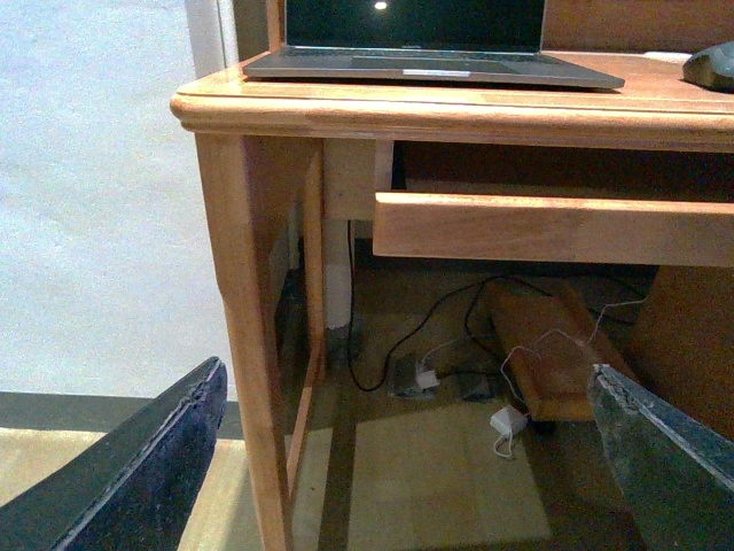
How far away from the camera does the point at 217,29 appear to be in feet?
1.916

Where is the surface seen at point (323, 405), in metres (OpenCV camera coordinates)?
(-0.093, 0.270, 1.003)

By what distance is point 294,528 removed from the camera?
78.8 cm

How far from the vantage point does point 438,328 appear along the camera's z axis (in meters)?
1.234

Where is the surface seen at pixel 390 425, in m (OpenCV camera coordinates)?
(0.051, 0.303, 0.969)

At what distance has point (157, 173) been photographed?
63.5 cm

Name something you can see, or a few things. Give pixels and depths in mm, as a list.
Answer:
- desk [231, 108]: 300 mm

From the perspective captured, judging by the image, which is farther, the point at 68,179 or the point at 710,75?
the point at 68,179

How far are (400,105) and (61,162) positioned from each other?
0.556 metres

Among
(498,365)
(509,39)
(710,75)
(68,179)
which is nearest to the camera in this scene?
(710,75)

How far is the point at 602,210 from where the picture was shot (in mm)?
300

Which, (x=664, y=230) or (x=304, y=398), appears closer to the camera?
(x=664, y=230)

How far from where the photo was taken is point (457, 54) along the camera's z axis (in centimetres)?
47.4

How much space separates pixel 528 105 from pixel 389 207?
11.5 centimetres

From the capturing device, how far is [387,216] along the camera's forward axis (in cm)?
31.5

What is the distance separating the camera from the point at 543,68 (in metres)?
0.388

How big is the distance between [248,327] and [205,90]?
0.203 metres
